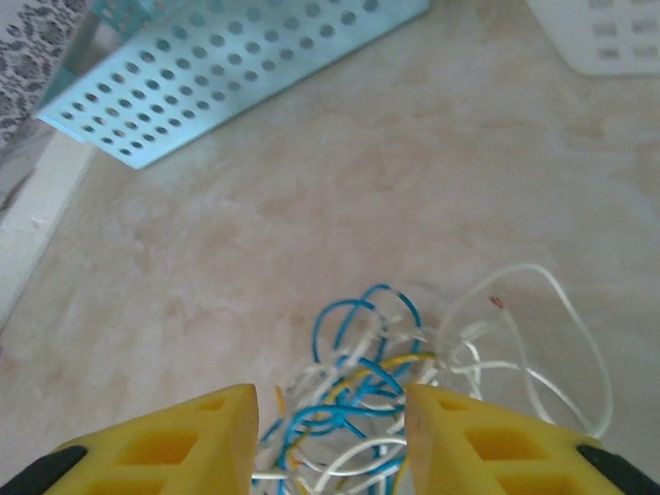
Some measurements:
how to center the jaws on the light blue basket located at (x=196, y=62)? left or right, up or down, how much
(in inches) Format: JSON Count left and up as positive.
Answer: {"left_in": 3.3, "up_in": 2.7}
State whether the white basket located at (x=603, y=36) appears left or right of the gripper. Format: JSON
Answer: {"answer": "right"}
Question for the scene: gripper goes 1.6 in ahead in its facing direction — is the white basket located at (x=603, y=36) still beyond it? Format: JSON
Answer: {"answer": true}
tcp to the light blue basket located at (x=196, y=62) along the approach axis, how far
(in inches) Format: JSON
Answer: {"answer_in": 8.5}
